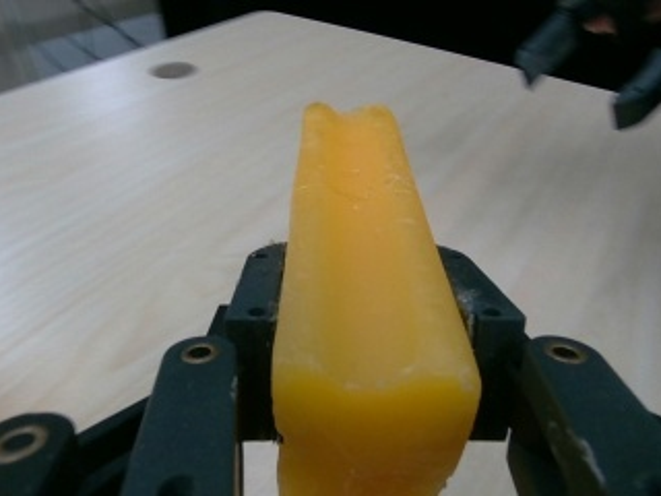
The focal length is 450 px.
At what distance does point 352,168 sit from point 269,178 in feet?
0.829

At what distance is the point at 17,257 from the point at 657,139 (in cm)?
54.6

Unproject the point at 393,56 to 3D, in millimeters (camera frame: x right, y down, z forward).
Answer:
(81, -246, 578)

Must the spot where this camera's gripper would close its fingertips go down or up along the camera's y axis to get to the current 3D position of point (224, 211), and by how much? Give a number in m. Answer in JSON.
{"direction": "up", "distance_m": 0.033}

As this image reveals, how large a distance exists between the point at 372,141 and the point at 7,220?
0.947ft

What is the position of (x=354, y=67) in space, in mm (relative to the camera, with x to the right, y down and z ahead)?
(28, -218, 541)

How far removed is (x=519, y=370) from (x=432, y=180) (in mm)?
298

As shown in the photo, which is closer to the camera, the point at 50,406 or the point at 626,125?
the point at 50,406

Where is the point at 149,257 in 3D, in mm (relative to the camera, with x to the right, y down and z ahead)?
(-113, 6, 276)

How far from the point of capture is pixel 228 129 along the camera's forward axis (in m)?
0.406

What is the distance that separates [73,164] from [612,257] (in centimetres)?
40.1

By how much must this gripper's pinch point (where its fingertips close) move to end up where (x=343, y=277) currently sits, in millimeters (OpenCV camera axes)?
(-4, -3, -38)

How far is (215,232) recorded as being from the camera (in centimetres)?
29.7

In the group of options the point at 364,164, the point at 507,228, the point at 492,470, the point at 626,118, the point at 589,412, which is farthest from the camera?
the point at 507,228

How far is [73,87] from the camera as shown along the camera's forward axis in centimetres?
45.8

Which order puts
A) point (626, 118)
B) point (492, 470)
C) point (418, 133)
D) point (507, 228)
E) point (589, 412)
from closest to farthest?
point (589, 412), point (492, 470), point (626, 118), point (507, 228), point (418, 133)

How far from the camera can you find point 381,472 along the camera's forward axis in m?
0.066

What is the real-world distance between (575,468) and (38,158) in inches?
16.26

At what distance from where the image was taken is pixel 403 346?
0.066 metres

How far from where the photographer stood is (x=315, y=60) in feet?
1.809

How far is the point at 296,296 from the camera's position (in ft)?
0.239

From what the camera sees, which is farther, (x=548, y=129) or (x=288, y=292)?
(x=548, y=129)

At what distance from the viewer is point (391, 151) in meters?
0.115

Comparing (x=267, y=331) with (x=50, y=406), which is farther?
(x=50, y=406)

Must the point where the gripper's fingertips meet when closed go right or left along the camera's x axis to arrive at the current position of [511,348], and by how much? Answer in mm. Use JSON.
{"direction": "right", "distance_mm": 24}

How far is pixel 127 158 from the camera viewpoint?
0.361 meters

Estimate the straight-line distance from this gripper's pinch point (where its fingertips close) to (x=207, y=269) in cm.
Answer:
17.6
